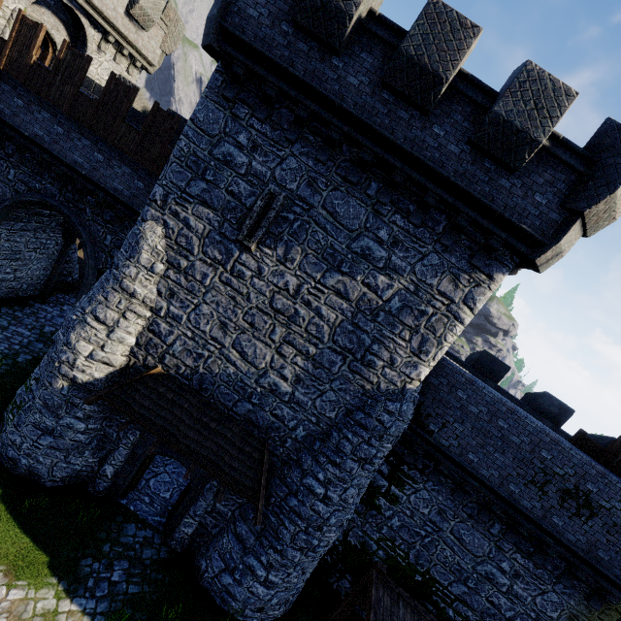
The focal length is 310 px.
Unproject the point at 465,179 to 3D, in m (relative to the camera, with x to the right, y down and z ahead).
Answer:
(3.82, -3.22, 7.66)

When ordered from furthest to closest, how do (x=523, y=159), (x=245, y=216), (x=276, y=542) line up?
1. (x=276, y=542)
2. (x=245, y=216)
3. (x=523, y=159)

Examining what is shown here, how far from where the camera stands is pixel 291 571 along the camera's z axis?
9641mm

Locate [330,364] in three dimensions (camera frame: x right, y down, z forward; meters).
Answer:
(0.60, 1.61, 9.30)

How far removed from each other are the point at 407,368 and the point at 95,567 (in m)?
10.8

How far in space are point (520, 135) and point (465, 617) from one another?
15542 mm

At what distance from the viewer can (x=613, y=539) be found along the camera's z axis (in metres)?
9.41

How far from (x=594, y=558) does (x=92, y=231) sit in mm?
21231

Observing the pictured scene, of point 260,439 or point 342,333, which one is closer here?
point 342,333

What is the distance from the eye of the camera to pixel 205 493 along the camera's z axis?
1028 cm

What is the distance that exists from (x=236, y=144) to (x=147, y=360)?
7.13 metres

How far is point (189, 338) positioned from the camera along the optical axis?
9.70m

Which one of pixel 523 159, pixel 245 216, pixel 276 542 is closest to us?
pixel 523 159

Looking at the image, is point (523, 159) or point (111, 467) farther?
point (111, 467)

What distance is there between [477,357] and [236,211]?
12028 millimetres

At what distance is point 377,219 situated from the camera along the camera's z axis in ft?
27.9

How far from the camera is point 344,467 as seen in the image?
930 centimetres

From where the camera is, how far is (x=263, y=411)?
9.80 meters

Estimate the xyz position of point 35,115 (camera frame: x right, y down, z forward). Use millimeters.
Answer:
(-10624, -7514, 11992)

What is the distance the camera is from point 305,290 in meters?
9.04

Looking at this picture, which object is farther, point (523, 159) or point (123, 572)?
point (123, 572)

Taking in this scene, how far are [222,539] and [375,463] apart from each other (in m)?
5.82

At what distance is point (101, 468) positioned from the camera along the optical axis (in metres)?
10.8
